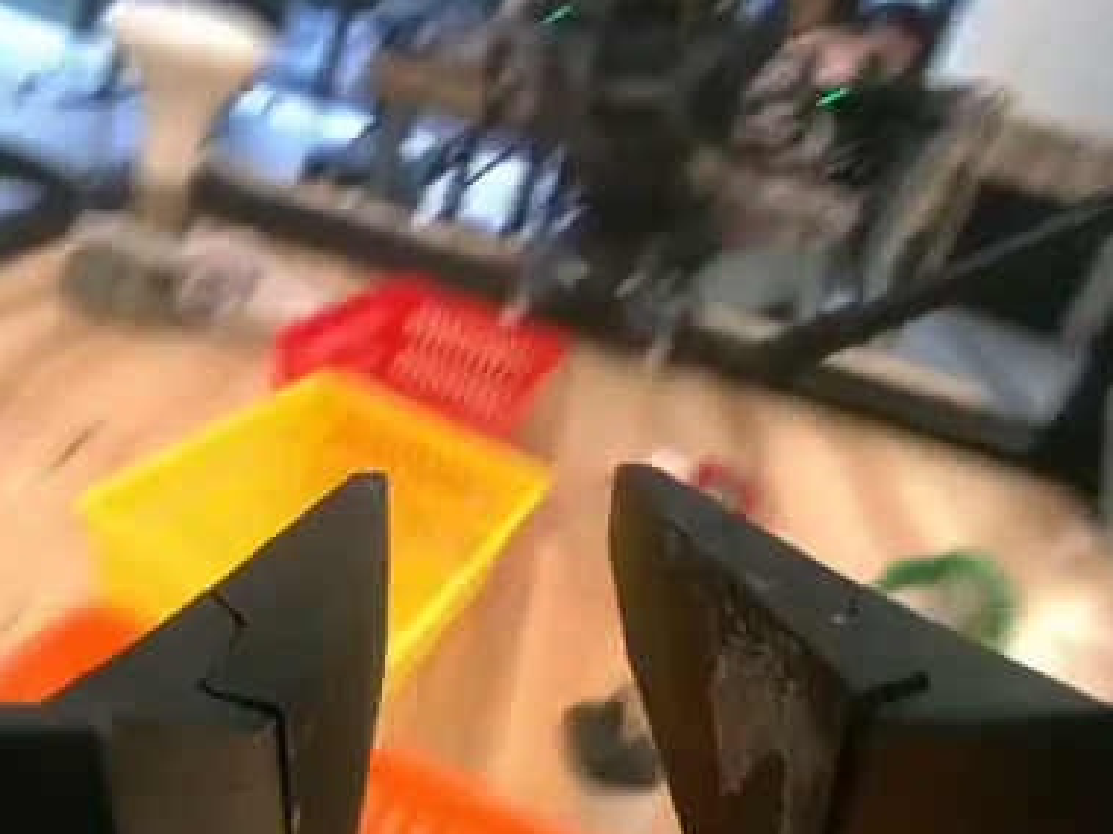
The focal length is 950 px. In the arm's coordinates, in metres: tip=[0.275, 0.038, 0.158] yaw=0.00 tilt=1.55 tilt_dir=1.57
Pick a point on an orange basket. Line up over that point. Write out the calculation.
Orange basket: pixel (433, 823)
Spot straight below the gripper: below the picture
Offset right in the picture ≈ 0.025 m
Offset up in the picture ≈ 0.076 m
Picture right, in the arm's axes = (cos(yaw), sin(yaw)) = (cos(0.00), sin(0.00)) = (1.000, 0.000)
Picture up, in the arm's axes = (-sin(yaw), cos(yaw)) = (0.000, 1.000)
Move = offset right × picture right + offset up × picture up = 0.025 × (1.000, 0.000) + 0.076 × (0.000, 1.000) = (0.025, 0.076) m
New position = tip + move = (0.275, 0.038) + (0.025, 0.076) = (0.300, 0.114) m
Length of the move = √(0.025² + 0.076²) = 0.080 m
Lined up to begin with (within 0.02 m)? 0.080 ≥ 0.02, so no
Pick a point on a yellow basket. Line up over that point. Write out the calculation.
Yellow basket: pixel (192, 509)
Spot straight below the gripper: below the picture
Offset right in the picture ≈ -0.063 m
Offset up in the picture ≈ 0.210 m
Picture right, in the arm's axes = (cos(yaw), sin(yaw)) = (cos(0.00), sin(0.00)) = (1.000, 0.000)
Picture up, in the arm's axes = (-sin(yaw), cos(yaw)) = (0.000, 1.000)
Move = offset right × picture right + offset up × picture up = -0.063 × (1.000, 0.000) + 0.210 × (0.000, 1.000) = (-0.063, 0.210) m
New position = tip + move = (0.275, 0.038) + (-0.063, 0.210) = (0.212, 0.248) m
Length of the move = √((-0.063)² + 0.210²) = 0.219 m
Lined up to begin with (within 0.02 m)? 0.219 ≥ 0.02, so no
